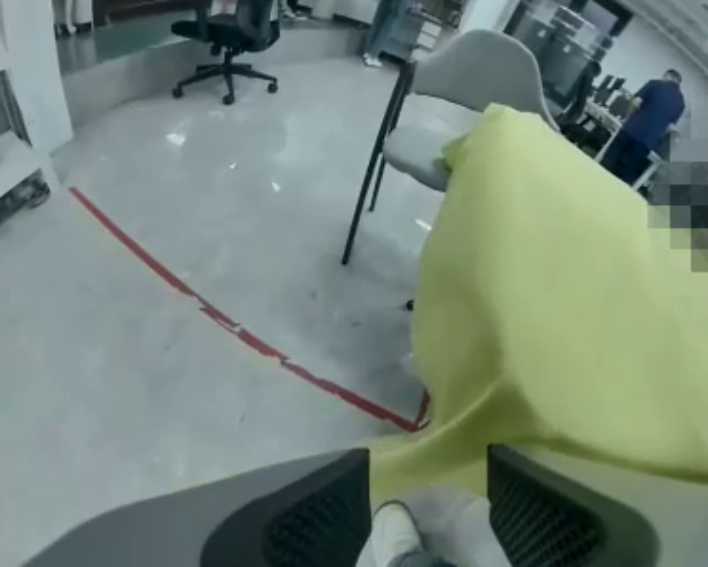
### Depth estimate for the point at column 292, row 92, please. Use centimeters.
About 189.6 centimeters.

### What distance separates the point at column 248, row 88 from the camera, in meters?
About 1.821 meters from the camera.

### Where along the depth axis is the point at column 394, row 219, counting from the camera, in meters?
1.223 meters.

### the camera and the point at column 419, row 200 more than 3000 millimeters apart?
Nope

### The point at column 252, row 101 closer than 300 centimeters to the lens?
Yep

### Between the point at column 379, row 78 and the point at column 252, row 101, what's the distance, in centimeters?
Best guess: 150.1 centimeters.

